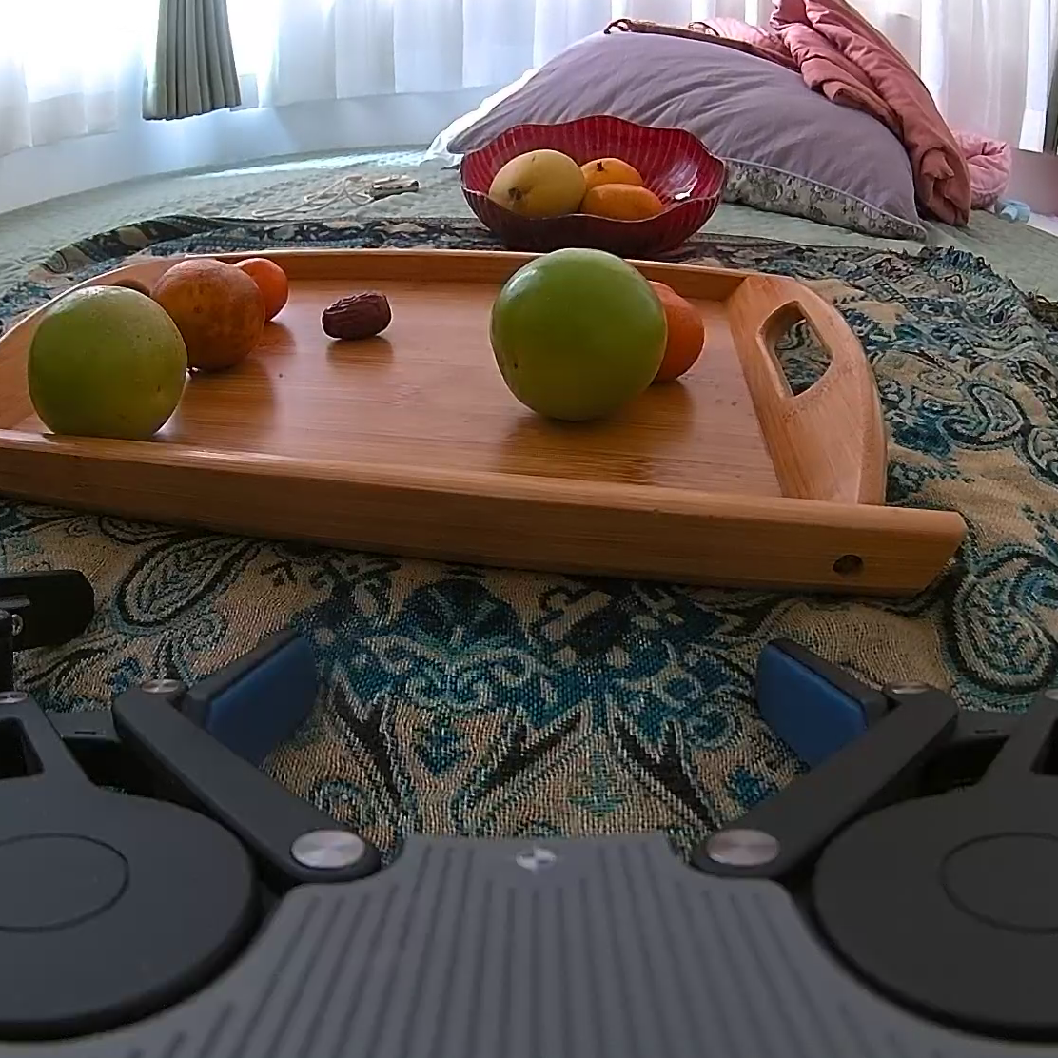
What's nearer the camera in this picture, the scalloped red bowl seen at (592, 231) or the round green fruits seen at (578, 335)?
The round green fruits
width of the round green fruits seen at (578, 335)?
Around 5.8 cm
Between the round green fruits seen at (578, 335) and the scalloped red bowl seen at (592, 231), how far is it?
Around 29.7 cm
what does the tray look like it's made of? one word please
wood
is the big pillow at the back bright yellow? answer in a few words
no, it's light purple
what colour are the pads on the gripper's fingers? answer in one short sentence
the pads are dark blue.
